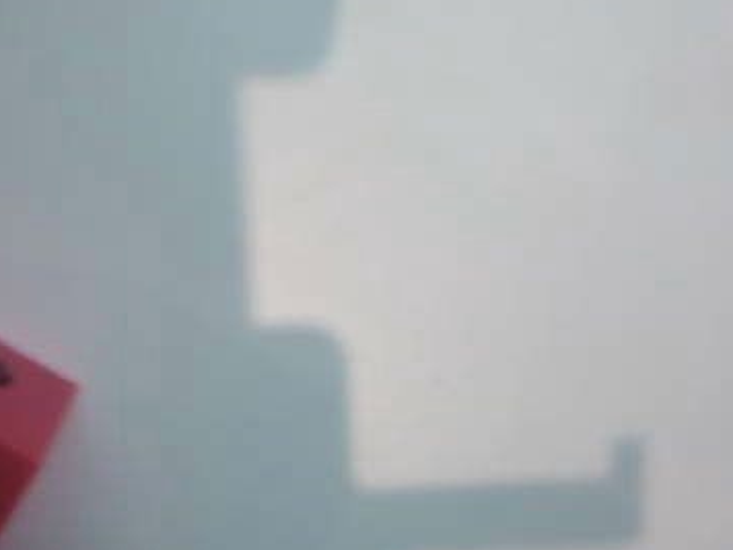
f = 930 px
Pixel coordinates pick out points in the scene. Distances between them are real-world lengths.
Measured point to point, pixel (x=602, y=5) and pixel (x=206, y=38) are 6.8 cm apart.
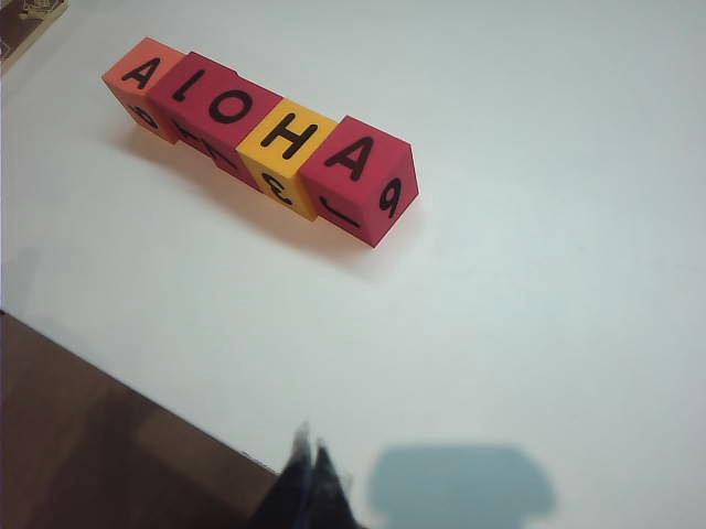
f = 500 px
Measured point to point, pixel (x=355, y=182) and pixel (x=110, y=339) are 19.4 cm apart.
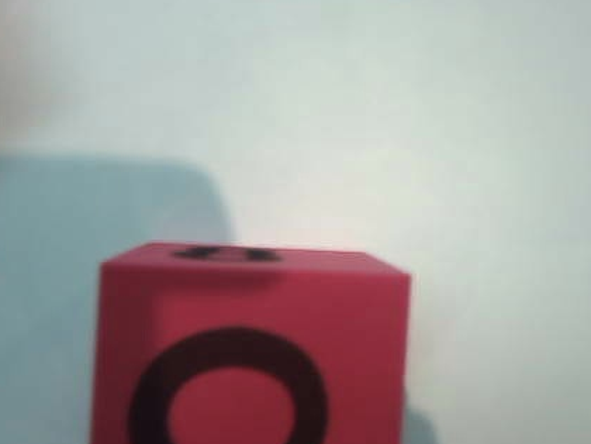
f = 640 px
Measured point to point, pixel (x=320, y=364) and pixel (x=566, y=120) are 9.7 cm apart.
